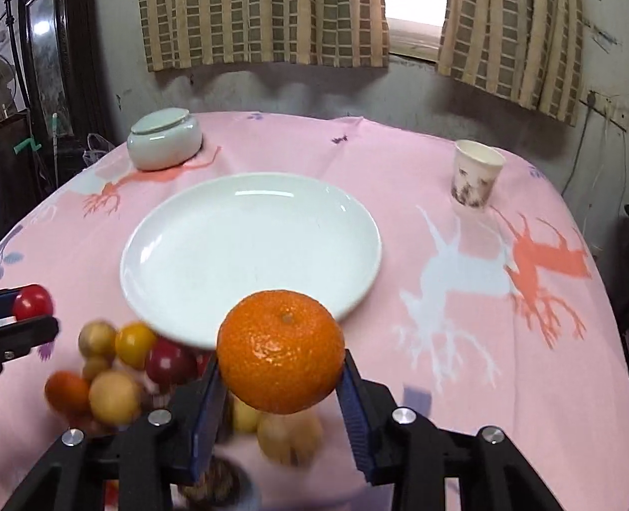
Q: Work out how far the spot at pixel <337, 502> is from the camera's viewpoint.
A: about 15.1 centimeters
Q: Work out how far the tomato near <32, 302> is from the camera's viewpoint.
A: about 11.9 centimeters
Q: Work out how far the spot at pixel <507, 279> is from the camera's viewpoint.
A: about 28.5 centimeters
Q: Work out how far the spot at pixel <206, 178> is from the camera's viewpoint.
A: about 43.5 centimeters
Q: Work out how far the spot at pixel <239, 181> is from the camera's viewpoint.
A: about 38.0 centimeters
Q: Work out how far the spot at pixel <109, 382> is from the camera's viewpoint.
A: about 17.3 centimeters
